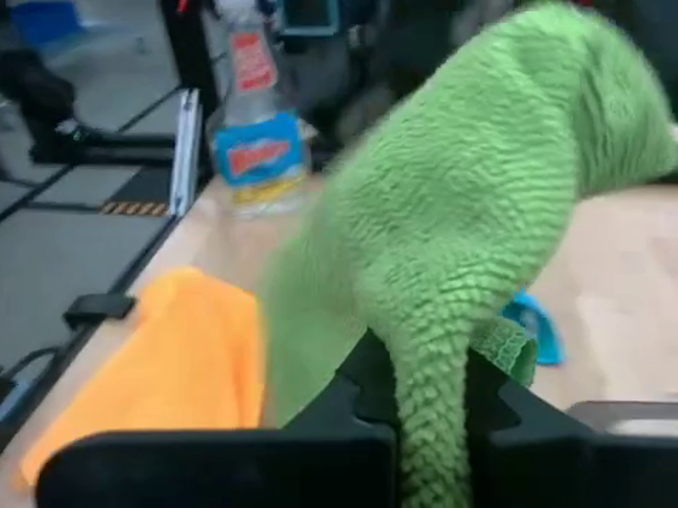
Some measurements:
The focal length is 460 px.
- Determine the distance from the spot at 219,332 to the green towel at pixel 431,370.
- About 28.4 cm.
- Hey, which is nearer the camera, the green towel at pixel 431,370 or the spot at 270,45?
- The green towel at pixel 431,370.
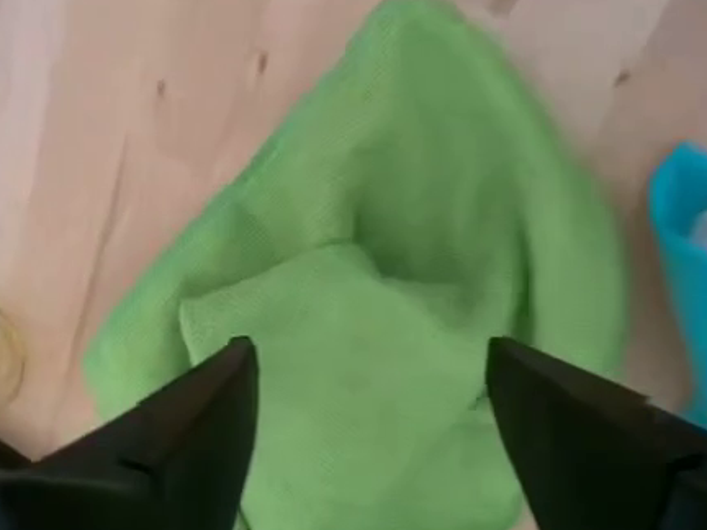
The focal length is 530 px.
- Determine the distance from the spot at 472,200 to the crumpled lime green towel at pixel 369,308.
- About 5.6 cm.
- Hey, which is nearer the camera, the crumpled lime green towel at pixel 369,308 or the spot at 135,5?
- The crumpled lime green towel at pixel 369,308.
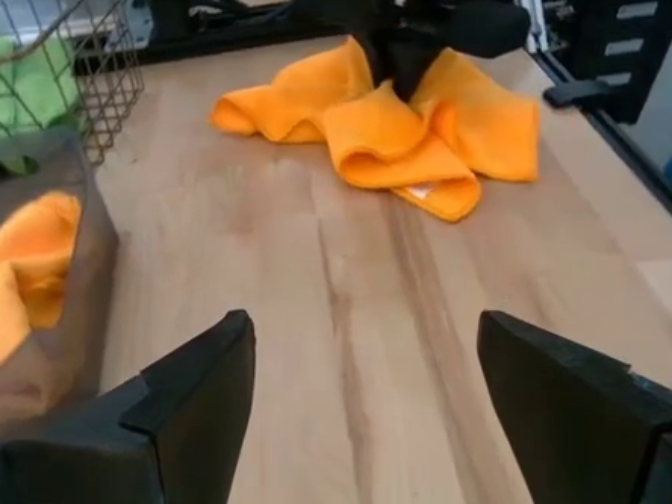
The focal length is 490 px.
- Determine the distance from the spot at 159,124 to the table at pixel 362,403.
- About 34.7 cm.
- Hey, which is nearer the camera, the spot at 420,208 or the table at pixel 362,403?
- The table at pixel 362,403.
